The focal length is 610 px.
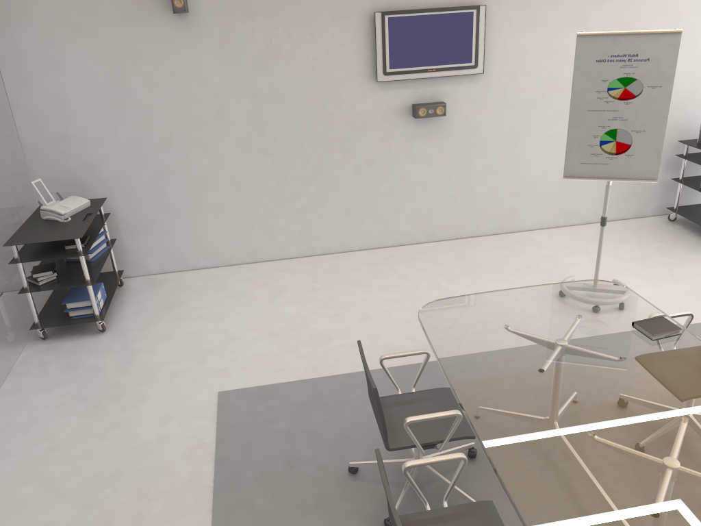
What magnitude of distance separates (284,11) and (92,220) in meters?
2.46

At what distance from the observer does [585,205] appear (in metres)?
6.44

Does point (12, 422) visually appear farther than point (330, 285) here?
No

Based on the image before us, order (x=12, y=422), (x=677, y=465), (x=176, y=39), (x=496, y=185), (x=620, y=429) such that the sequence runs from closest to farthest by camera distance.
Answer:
(x=677, y=465), (x=620, y=429), (x=12, y=422), (x=176, y=39), (x=496, y=185)

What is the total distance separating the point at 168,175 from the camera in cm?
559

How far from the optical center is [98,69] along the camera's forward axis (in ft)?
16.8

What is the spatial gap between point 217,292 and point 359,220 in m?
1.58

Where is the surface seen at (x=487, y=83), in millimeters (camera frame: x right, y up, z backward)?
(1289, 1690, -5731)

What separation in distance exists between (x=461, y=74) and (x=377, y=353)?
2.78 meters

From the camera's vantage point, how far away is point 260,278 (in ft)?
18.8

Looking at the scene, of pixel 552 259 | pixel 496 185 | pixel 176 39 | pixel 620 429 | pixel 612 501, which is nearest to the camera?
pixel 612 501

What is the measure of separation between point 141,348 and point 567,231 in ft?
14.3

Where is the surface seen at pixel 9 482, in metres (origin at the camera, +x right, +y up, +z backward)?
(-1.95, -1.26, -3.48)

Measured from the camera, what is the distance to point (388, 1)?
529cm

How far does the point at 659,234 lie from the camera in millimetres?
6174

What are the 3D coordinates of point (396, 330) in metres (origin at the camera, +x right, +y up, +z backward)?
(0.36, -0.53, -4.76)

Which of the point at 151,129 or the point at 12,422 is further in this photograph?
the point at 151,129

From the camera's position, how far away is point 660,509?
2172 mm

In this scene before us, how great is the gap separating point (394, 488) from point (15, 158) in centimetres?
412

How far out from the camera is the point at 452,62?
18.2 feet

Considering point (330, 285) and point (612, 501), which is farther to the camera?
point (330, 285)

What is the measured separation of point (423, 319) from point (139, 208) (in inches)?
132

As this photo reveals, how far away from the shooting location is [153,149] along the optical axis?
5468 mm
